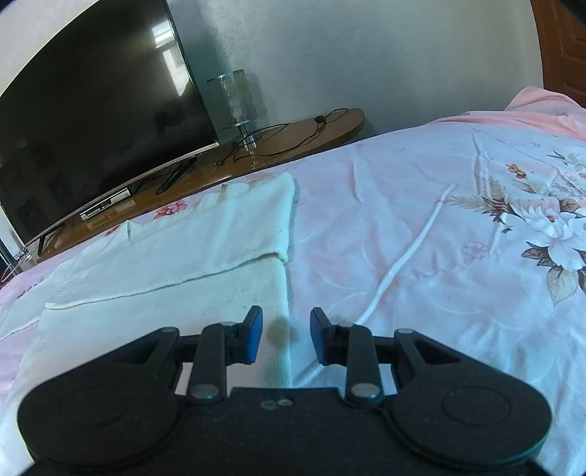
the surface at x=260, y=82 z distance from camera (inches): 32.6
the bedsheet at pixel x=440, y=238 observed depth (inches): 7.3
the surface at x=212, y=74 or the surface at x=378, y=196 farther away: surface at x=212, y=74
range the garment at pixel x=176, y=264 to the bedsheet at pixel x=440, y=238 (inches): 9.2
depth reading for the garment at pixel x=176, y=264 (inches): 10.0
